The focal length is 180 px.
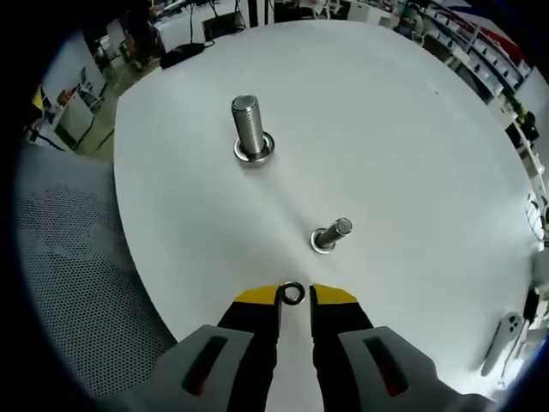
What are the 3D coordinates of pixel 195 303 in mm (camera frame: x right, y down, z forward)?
(-78, 82, 122)

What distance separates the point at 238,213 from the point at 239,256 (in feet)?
0.12

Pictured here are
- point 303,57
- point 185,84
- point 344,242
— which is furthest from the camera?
point 303,57

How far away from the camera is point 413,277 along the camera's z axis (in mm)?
132

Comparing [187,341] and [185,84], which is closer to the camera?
[187,341]

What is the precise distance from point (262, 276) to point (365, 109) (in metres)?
0.23

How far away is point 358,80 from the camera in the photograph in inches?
8.83

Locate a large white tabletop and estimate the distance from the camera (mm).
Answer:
[413, 154], 178 mm

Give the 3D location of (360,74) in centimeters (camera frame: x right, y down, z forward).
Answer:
(12.5, -22.6, 23.3)

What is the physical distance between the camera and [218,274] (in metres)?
0.13

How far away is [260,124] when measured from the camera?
126mm

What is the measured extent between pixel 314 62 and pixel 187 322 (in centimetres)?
39.2

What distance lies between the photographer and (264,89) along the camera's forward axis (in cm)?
20.4

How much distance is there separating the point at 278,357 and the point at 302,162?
17.5cm

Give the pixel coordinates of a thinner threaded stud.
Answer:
(331, 233)

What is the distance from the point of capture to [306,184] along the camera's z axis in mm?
159

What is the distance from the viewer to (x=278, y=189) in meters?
0.16

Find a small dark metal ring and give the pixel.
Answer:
[293, 293]

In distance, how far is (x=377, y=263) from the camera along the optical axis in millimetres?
137

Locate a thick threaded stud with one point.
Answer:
(245, 124)

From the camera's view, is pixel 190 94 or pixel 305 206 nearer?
pixel 305 206
